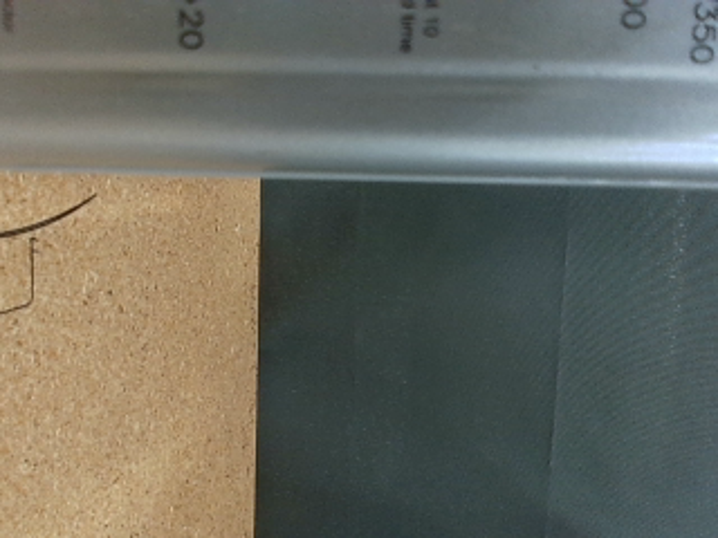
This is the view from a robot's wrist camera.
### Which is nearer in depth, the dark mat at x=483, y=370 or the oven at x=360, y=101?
Looks like the oven.

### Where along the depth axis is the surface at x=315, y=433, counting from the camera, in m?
Estimated at 0.459 metres.

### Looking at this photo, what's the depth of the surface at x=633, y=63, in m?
About 0.074 metres from the camera.

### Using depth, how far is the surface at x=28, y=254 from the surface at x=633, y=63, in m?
Roughly 0.207 metres.

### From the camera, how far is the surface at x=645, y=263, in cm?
The depth is 40.1 centimetres.

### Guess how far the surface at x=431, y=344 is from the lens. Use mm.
Roughly 433 millimetres.

